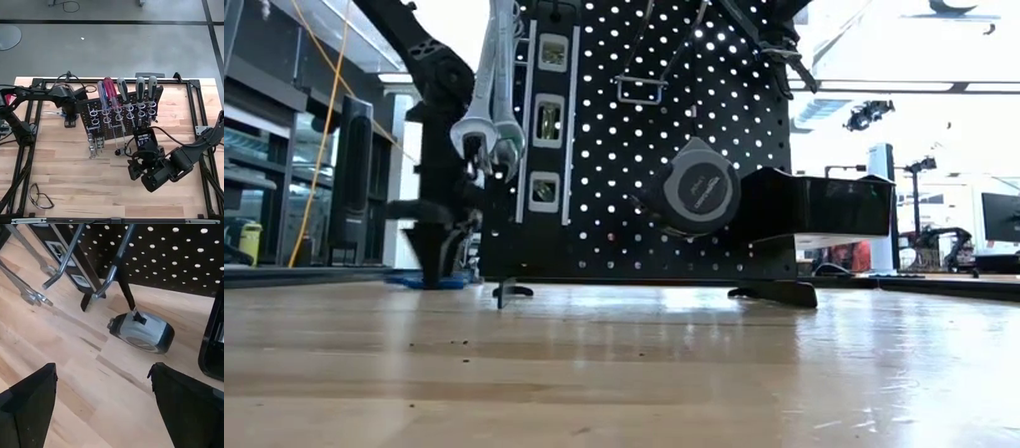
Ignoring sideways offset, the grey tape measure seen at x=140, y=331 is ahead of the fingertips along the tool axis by 107 millimetres.
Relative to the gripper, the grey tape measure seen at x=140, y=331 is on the right.
